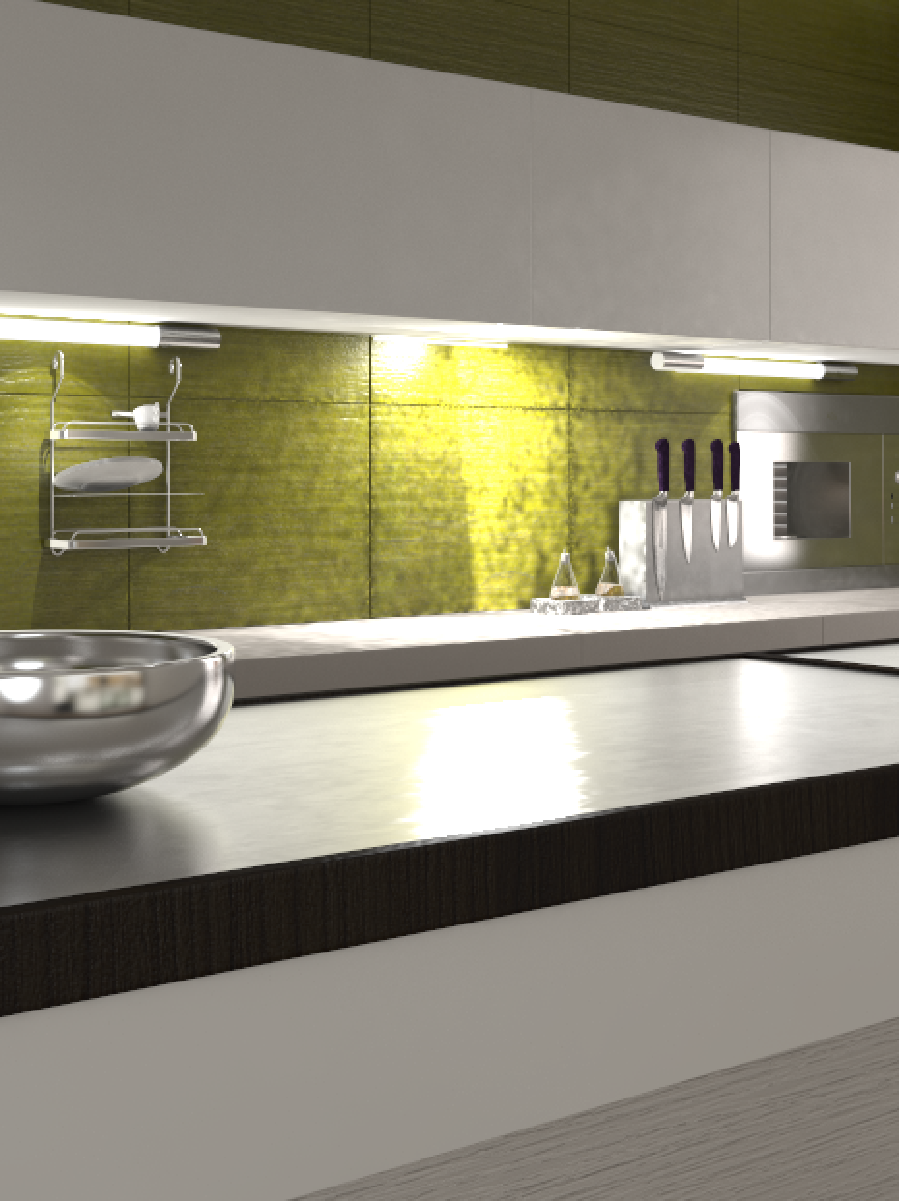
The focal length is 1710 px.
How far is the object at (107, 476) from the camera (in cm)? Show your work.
Endpoints: (54, 477), (162, 472)
True size ≈ 18.0 cm
Apparent size = √((162 - 54)² + (477 - 472)²) = 108 px
Depth = focal length × true size / apparent size = 1710 × 18.0 / 108 = 285.0 cm
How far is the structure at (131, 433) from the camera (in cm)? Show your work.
Endpoints: (61, 351), (61, 556)
True size ≈ 34.9 cm
Apparent size = 556 - 351 = 205 px
Depth = focal length × true size / apparent size = 1710 × 34.9 / 205 = 291.1 cm
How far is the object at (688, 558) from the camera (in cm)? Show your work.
Endpoints: (618, 551), (743, 551)
True size ≈ 26.5 cm
Apparent size = 743 - 618 = 125 px
Depth = focal length × true size / apparent size = 1710 × 26.5 / 125 = 362.5 cm
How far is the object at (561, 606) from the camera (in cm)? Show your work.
Endpoints: (530, 607), (601, 604)
True size ≈ 14.2 cm
Apparent size = √((601 - 530)² + (607 - 604)²) = 71 px
Depth = focal length × true size / apparent size = 1710 × 14.2 / 71 = 342.0 cm
